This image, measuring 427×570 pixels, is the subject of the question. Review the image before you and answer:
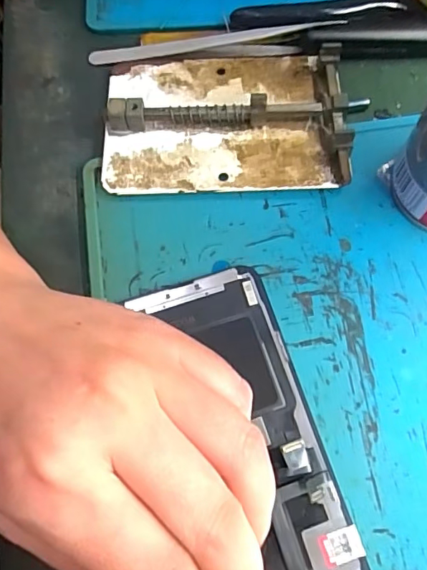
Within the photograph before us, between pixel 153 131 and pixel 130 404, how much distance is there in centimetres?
14.4

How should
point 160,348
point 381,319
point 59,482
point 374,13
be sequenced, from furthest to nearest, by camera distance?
1. point 374,13
2. point 381,319
3. point 160,348
4. point 59,482

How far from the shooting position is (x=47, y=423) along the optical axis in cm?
13.5

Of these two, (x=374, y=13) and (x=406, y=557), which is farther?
(x=374, y=13)

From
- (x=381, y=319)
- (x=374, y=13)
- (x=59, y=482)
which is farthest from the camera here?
(x=374, y=13)

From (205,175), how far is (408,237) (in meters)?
0.098

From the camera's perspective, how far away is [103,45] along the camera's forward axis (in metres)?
0.261

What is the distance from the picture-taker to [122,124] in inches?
9.25

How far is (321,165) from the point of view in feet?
0.742

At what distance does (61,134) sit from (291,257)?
0.423 feet

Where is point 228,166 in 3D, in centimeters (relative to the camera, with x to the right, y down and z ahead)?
(0.7, -5.6, 22.9)

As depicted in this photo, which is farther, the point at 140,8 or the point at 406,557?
the point at 140,8

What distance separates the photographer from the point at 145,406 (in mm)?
147

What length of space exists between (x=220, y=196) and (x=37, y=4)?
158 millimetres

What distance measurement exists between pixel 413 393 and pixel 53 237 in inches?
6.75

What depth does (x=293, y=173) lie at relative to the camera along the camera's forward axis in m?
0.226

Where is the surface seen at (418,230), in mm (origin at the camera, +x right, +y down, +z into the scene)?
(95, -26, 222)

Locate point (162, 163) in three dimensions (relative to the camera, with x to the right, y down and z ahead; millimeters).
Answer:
(-24, -58, 232)

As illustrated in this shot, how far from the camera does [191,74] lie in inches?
9.86

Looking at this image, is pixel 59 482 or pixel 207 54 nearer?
pixel 59 482

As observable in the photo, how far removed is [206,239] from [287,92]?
0.089m

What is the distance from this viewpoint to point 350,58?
0.254 metres

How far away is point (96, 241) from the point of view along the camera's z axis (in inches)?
8.92
